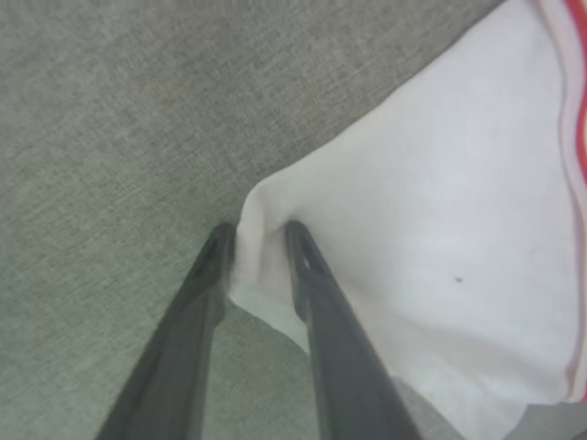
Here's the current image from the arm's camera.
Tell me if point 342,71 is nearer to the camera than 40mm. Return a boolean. False
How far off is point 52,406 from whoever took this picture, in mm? 105
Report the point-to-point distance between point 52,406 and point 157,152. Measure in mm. 106
